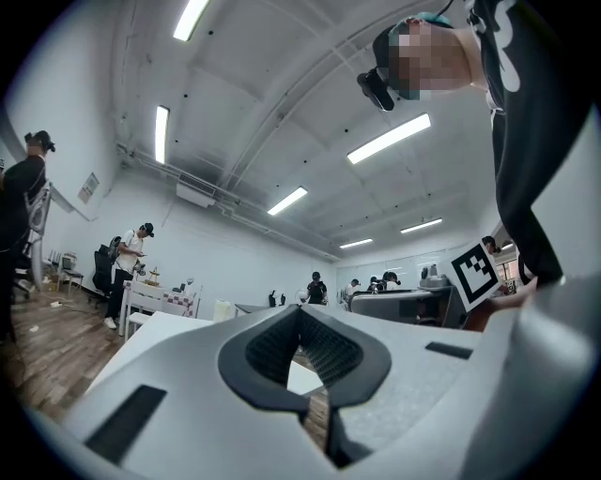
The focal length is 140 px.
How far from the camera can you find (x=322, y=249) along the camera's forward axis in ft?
19.737

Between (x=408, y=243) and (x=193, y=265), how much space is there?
6583mm

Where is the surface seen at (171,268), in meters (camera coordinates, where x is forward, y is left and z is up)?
(2.516, 2.903, -0.708)

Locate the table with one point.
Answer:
[159, 333]

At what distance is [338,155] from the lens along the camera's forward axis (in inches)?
100.67

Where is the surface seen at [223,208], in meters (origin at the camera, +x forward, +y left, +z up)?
(3.213, 1.867, 0.716)

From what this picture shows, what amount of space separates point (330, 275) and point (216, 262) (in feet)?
15.513

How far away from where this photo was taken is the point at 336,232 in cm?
559.1

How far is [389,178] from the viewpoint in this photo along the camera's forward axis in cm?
293.3

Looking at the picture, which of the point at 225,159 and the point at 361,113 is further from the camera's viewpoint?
the point at 225,159

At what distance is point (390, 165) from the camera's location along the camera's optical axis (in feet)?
8.505

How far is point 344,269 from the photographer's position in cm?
574.7

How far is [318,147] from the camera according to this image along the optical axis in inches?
96.20

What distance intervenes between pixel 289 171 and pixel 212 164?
5.486ft

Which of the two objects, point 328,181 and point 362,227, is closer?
point 328,181

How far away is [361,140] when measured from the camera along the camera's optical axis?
7.162 ft

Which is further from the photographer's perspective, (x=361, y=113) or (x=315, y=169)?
(x=315, y=169)

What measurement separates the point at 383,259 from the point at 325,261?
2463 millimetres
